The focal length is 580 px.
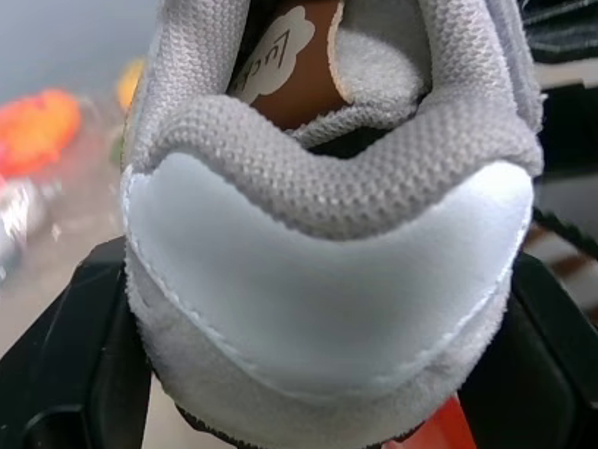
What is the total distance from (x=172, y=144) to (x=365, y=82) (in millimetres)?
25

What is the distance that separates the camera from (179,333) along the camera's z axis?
66 mm

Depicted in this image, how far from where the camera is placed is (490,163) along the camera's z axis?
0.058m

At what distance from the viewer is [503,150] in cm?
5.9

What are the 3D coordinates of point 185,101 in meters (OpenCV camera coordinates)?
(-0.014, -0.015, 0.070)

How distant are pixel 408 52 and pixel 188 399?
5.0 centimetres

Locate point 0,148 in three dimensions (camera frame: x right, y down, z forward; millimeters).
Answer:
(-242, -61, 450)

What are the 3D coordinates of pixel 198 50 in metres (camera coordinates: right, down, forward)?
(-0.013, -0.022, 0.072)

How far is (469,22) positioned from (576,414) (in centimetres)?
4.4

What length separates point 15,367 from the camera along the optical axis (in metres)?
0.063

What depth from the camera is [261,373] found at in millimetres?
63

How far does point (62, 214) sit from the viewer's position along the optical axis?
40.0 cm

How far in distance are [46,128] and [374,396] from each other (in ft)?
1.574

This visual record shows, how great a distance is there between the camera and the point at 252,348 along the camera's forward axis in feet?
0.205

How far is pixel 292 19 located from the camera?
77 mm

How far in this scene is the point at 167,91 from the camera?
0.229 feet

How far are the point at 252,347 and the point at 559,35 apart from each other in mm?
86
